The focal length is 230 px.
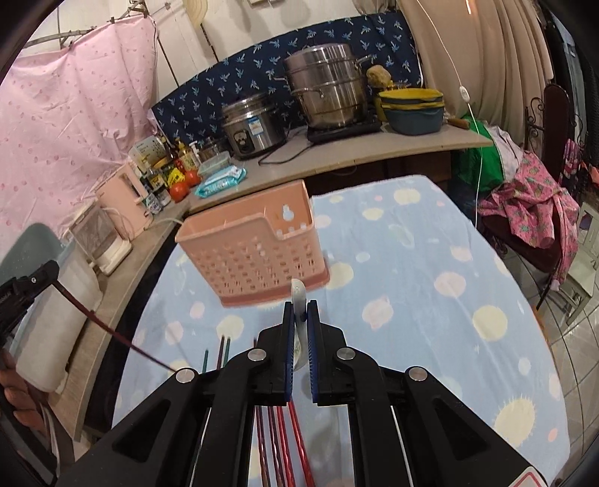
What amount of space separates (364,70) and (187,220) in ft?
3.02

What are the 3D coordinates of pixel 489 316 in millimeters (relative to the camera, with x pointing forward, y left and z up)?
(214, -239, -82)

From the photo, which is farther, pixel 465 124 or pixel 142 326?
pixel 465 124

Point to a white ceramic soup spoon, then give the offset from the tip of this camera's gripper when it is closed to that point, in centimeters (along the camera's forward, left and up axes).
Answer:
(298,299), offset (-0.7, 0.2, 1.1)

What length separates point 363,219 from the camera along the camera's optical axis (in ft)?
1.41

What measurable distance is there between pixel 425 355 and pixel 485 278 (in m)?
0.15

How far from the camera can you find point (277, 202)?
320 millimetres

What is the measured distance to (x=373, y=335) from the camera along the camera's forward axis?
0.849 ft

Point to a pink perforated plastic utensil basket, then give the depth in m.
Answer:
(254, 254), 0.297 m

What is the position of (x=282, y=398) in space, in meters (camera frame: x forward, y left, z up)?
(0.061, 0.006, -0.045)

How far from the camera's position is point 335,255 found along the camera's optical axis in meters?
0.38

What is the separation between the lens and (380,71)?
26.33 inches

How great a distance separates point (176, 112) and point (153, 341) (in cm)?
123.0

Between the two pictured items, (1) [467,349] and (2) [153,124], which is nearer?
(1) [467,349]

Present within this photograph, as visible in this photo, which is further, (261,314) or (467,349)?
(261,314)

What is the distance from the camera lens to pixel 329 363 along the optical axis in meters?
0.07

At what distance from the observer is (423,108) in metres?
0.54

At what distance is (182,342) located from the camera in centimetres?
33.2

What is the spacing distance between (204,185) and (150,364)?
2.017 feet
